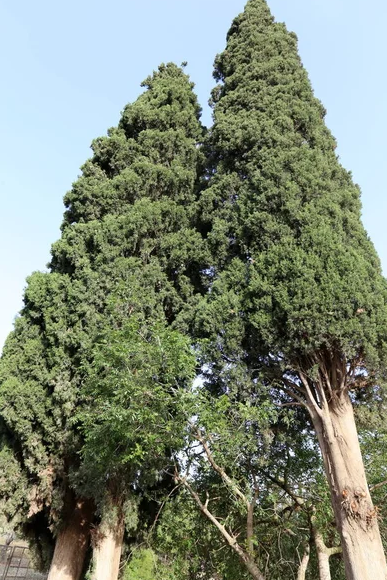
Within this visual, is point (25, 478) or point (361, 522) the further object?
point (25, 478)

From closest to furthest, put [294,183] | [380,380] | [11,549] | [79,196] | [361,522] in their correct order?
[361,522] < [380,380] < [294,183] < [79,196] < [11,549]

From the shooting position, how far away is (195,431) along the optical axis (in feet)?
16.4

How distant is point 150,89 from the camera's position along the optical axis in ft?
36.7

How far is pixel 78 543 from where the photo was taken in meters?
6.73

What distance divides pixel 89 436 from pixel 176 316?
2.98 metres

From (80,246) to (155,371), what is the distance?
376cm

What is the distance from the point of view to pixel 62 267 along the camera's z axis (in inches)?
313

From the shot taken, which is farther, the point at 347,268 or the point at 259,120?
the point at 259,120

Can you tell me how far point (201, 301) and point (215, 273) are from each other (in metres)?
1.08

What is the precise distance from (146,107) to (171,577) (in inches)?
398

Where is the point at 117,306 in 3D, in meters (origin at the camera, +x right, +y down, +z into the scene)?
(-1.29, 0.28, 6.56)

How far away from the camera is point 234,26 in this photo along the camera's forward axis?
34.7ft

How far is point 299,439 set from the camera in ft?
21.7

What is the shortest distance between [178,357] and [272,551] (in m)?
3.81

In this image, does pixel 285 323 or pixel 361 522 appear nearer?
pixel 361 522

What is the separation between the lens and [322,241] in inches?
241

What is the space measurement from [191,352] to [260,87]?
21.1ft

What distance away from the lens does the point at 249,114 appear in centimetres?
828

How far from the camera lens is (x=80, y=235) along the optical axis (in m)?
7.86

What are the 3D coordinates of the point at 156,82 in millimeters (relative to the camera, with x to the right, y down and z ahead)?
(-1076, -6017, 11291)

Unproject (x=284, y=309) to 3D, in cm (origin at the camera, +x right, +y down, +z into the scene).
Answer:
(136, 29, 581)

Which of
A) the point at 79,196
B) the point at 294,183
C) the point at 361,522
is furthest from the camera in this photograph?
the point at 79,196
